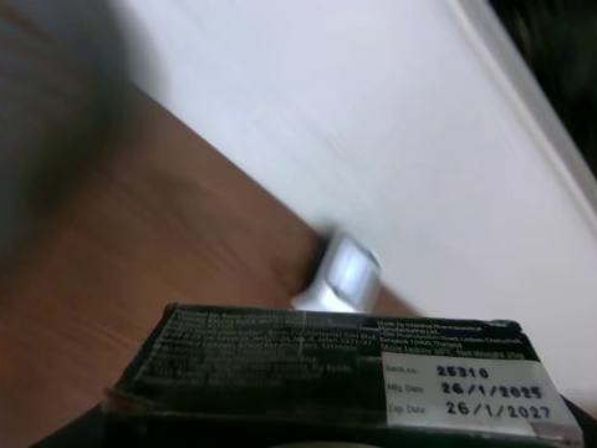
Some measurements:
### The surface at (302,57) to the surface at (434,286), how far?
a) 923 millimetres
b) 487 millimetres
b

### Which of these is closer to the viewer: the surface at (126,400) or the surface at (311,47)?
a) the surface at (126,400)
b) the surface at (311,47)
a

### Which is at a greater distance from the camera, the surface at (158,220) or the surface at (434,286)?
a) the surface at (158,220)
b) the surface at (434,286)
b

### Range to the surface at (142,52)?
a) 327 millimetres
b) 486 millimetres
b

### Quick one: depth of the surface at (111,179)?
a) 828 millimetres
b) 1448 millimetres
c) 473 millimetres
c

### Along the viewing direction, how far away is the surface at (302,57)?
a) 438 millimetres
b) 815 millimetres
a

